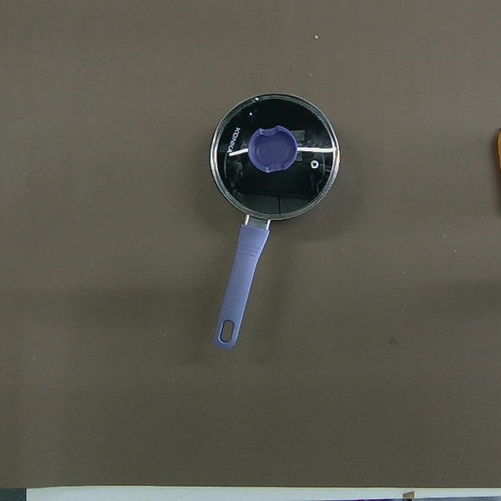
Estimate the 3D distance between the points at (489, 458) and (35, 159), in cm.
77.9
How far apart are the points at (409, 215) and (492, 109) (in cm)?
20.4
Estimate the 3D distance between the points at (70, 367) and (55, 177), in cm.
27.4
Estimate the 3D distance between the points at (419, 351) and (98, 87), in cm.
61.5
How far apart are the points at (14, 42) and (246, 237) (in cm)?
47.2
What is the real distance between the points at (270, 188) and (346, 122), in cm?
15.5
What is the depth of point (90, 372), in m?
0.832
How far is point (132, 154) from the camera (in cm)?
86.4
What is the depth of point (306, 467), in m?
0.814
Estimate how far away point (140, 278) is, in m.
0.847
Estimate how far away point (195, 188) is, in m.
0.858
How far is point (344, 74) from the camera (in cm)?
87.8
